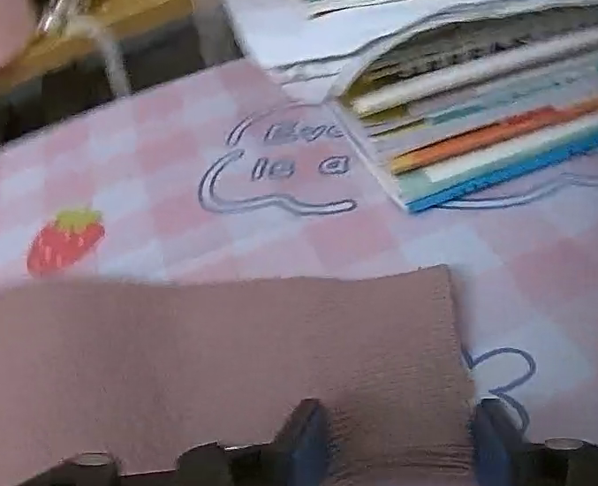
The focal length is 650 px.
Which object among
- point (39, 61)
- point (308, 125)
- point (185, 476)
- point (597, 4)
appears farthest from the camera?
point (39, 61)

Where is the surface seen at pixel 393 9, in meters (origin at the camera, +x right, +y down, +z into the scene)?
(0.027, -0.070, 0.187)

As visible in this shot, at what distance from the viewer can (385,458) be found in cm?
16.1

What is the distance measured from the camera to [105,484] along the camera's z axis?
3.32 inches

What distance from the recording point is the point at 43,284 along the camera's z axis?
23.4 cm

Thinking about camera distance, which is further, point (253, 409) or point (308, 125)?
point (308, 125)

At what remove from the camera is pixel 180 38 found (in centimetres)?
37.8

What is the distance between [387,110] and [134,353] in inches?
4.45

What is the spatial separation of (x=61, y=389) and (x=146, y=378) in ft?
0.095

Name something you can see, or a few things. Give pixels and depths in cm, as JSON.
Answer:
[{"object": "printed strawberry", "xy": [65, 239], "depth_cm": 26.9}, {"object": "pink sleeve", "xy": [83, 371], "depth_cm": 19.9}]

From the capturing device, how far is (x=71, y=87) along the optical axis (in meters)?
0.378

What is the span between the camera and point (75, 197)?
0.292m

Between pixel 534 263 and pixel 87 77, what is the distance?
296mm

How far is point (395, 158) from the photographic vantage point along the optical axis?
22.4 centimetres

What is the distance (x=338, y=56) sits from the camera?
0.618 ft

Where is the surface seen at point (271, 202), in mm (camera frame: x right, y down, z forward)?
(-11, -15, 254)

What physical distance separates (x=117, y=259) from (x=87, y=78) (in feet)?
0.603

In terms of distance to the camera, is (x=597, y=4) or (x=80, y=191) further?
(x=80, y=191)
